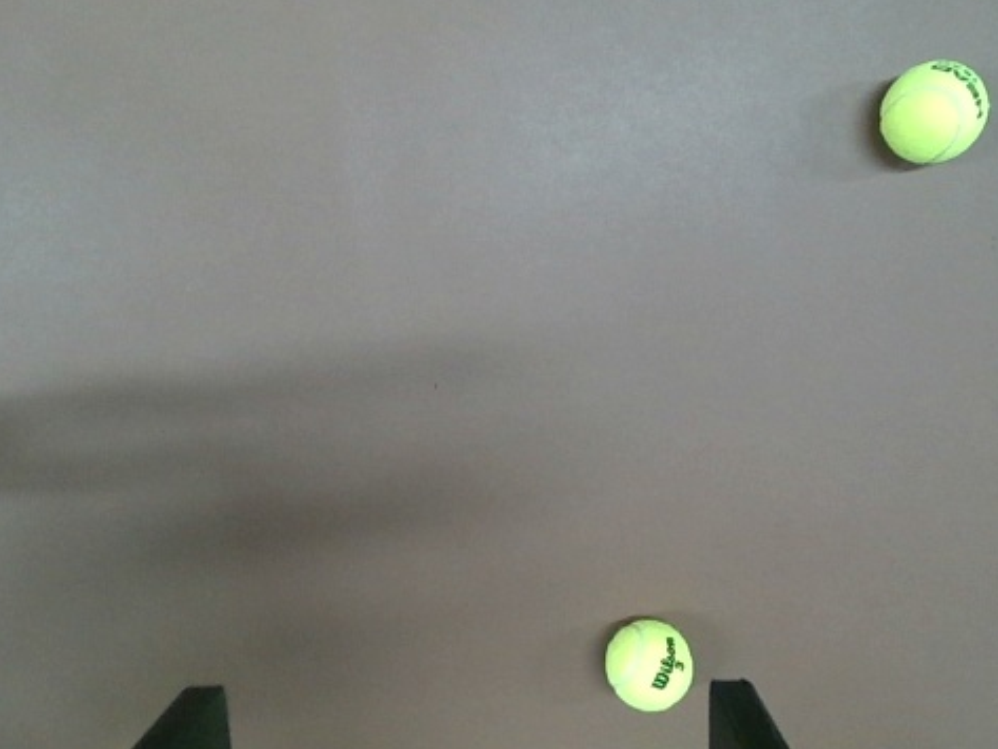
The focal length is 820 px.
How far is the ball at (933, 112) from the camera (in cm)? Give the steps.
Real size ≈ 6.5 cm
Edge pixels: (912, 68), (955, 155)
Size in pixels = √((955 − 912)² + (155 − 68)²) = 97 px
Depth = focal length × real size ÷ size in pixels = 820 × 6.5 ÷ 97 = 54.9 cm
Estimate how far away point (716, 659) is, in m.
0.68
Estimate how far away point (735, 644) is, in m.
0.68
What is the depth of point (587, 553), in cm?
65.9
